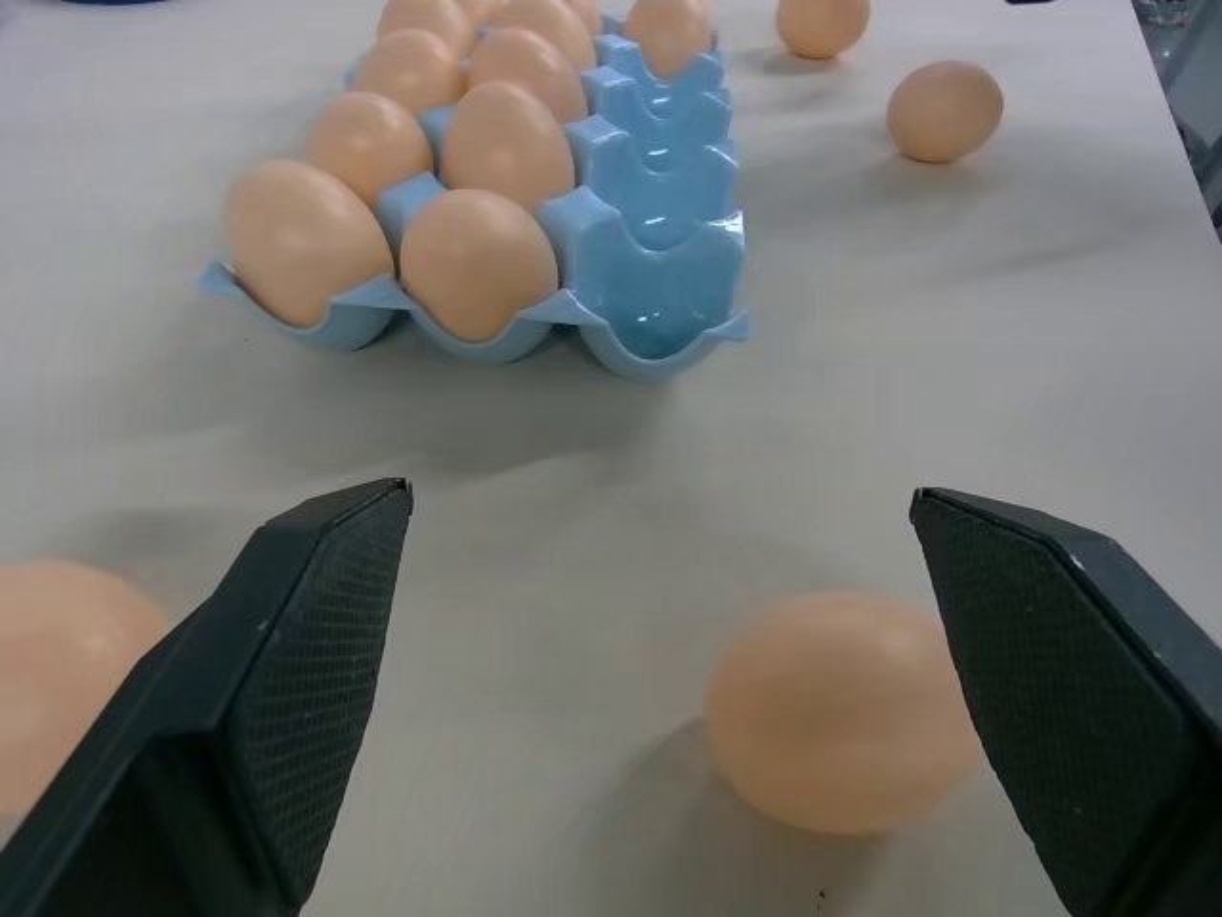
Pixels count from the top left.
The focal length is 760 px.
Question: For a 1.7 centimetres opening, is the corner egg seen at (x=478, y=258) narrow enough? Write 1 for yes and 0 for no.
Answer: 0

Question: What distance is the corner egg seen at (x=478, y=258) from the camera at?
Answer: about 18.1 centimetres

